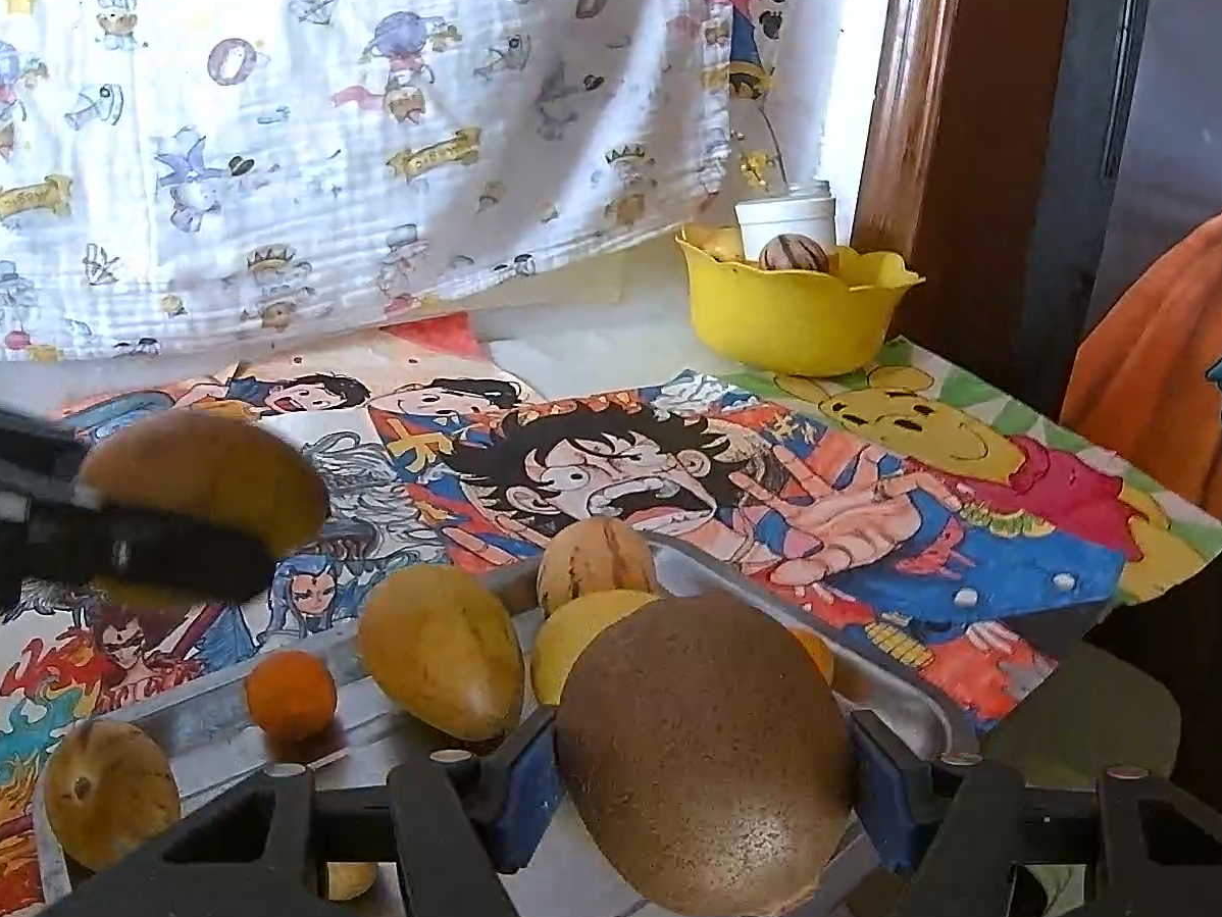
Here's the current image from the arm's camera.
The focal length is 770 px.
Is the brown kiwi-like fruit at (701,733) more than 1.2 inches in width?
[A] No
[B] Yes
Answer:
B
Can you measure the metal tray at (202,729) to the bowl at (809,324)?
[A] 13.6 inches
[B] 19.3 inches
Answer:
B
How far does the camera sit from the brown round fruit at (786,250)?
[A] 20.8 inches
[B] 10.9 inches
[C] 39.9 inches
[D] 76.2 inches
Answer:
A
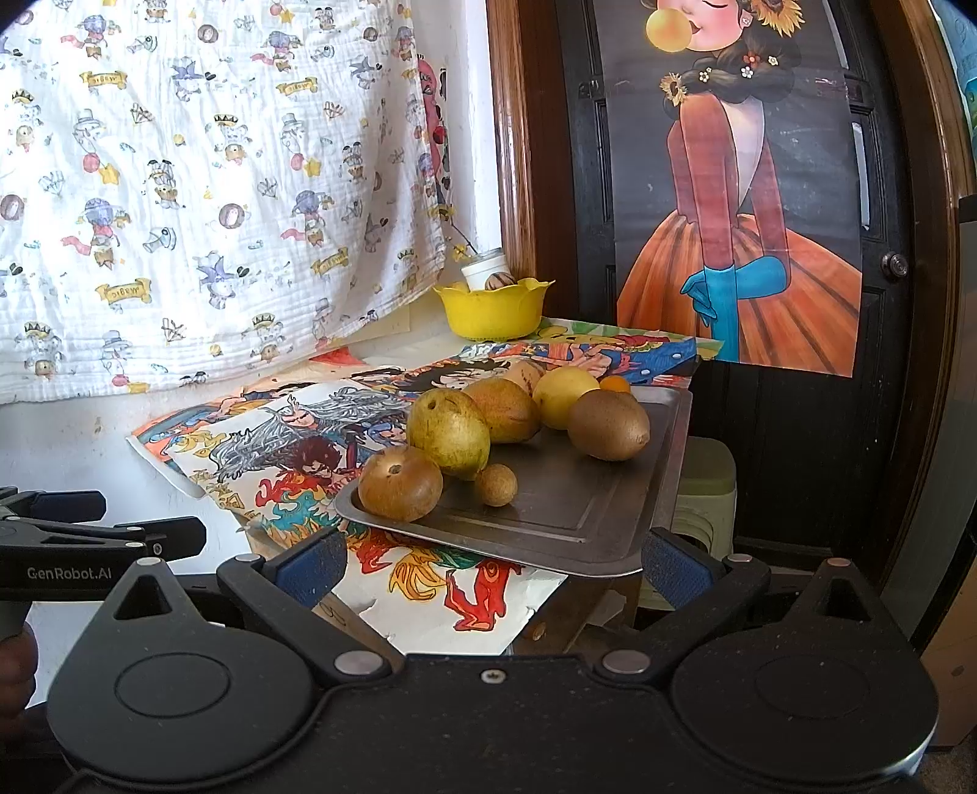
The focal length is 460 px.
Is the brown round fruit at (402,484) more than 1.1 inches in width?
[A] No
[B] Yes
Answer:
B
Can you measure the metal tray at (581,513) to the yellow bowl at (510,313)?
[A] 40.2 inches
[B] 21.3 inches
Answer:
B
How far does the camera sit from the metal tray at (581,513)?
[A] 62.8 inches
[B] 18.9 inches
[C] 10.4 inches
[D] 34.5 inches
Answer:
C
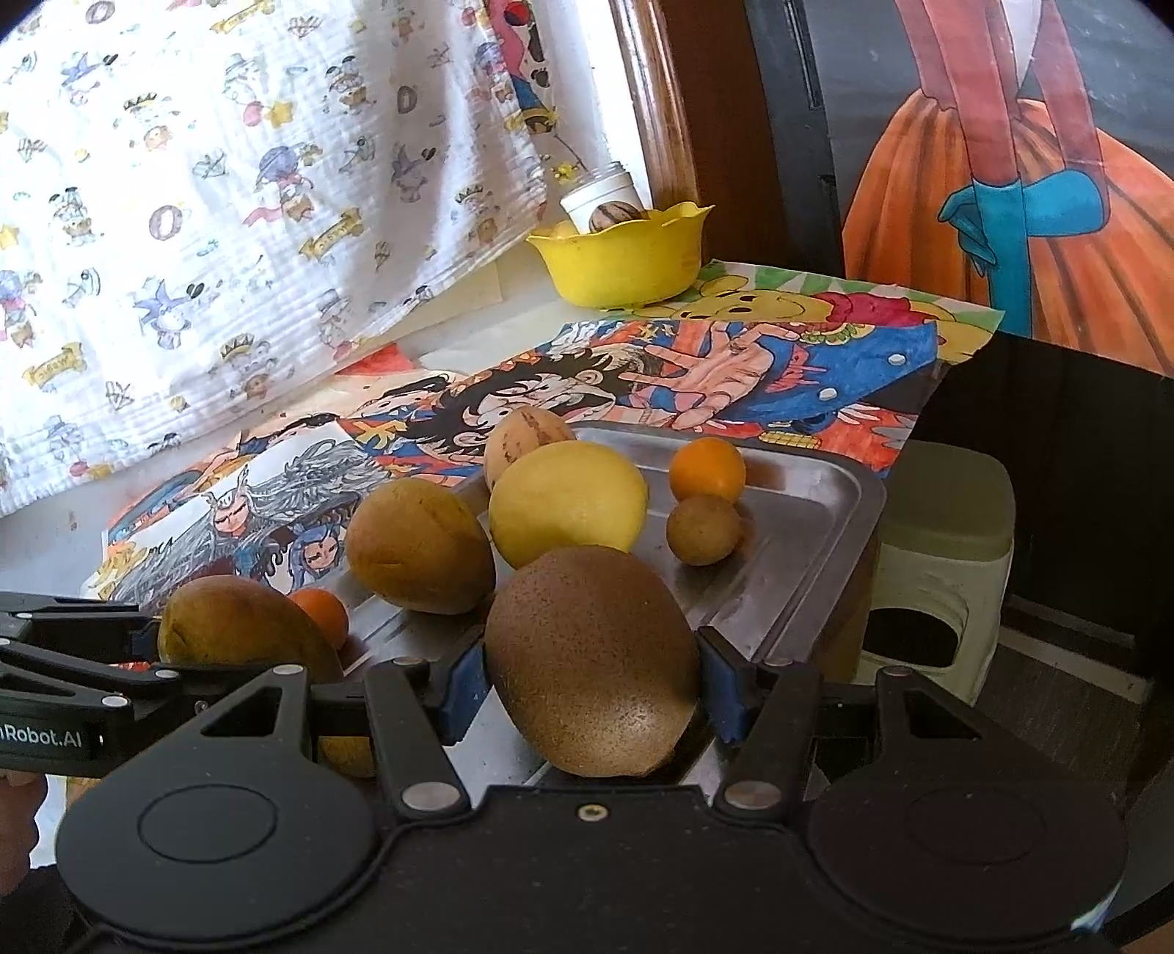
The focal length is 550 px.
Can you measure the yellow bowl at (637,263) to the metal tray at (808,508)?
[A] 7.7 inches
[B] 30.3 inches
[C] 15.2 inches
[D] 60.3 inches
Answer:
C
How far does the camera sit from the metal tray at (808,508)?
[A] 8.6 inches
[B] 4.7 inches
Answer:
A
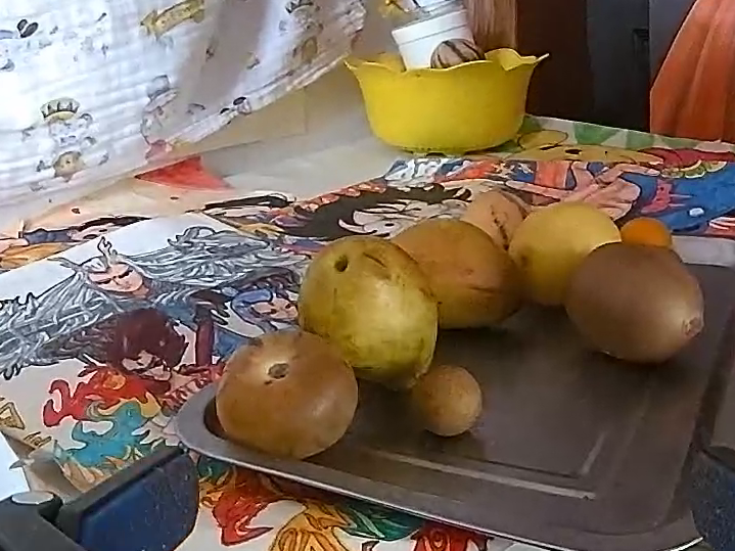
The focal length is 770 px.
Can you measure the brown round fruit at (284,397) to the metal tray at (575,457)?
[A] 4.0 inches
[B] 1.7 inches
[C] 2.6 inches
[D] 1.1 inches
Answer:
A
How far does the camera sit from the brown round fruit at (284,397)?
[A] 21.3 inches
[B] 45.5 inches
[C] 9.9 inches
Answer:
C
